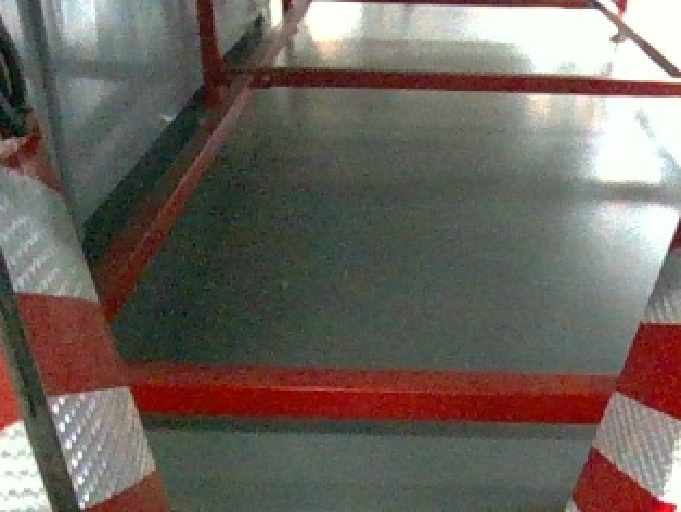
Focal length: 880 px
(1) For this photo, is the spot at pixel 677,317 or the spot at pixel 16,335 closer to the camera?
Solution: The nearer one is the spot at pixel 16,335.
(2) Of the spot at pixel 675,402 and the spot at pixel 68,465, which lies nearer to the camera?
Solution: The spot at pixel 68,465 is in front.
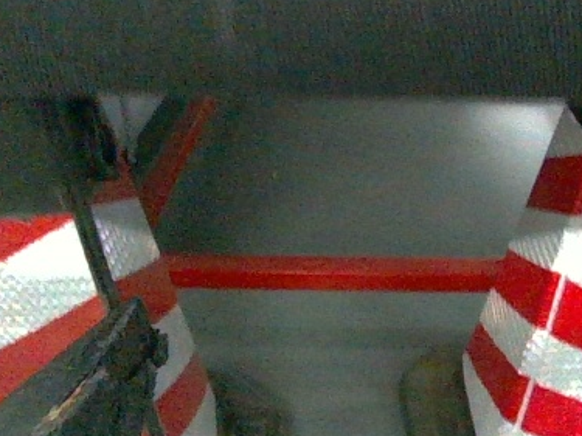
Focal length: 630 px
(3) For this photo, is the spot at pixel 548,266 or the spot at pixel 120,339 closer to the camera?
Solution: The nearer one is the spot at pixel 120,339.
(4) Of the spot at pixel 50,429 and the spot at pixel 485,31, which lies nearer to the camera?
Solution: The spot at pixel 50,429 is in front.
